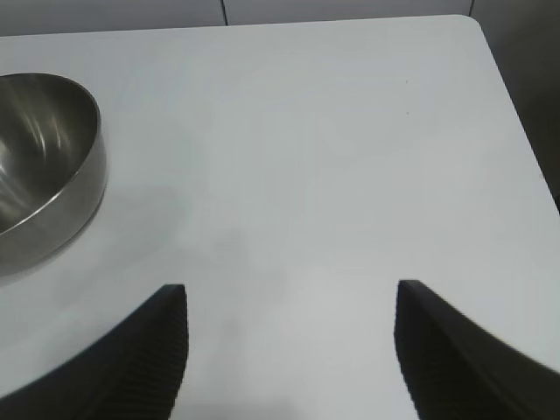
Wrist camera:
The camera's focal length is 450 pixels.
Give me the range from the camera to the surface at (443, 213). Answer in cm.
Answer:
39.5
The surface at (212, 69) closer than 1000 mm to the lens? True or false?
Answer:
True
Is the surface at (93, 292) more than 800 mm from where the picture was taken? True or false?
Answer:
False
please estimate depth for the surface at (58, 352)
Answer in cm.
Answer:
32.3
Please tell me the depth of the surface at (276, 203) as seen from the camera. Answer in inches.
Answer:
16.1
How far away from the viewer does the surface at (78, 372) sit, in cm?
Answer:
7.8
